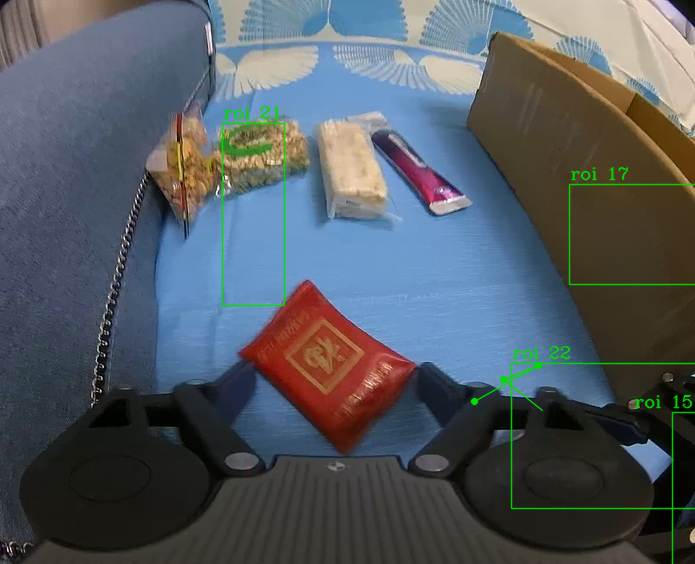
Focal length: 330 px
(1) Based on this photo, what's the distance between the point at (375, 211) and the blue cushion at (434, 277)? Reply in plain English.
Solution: Roughly 6.0 cm in a straight line.
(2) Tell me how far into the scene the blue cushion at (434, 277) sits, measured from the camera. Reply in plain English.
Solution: It's roughly 20.0 cm from the lens.
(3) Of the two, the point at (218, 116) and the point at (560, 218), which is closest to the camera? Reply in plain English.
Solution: The point at (560, 218) is closest.
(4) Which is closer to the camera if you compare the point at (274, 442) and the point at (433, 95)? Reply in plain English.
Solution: The closer one is the point at (274, 442).
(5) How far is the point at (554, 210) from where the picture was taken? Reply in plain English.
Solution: About 20.8 cm.
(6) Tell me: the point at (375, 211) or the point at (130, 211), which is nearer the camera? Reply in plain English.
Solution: The point at (130, 211) is closest.
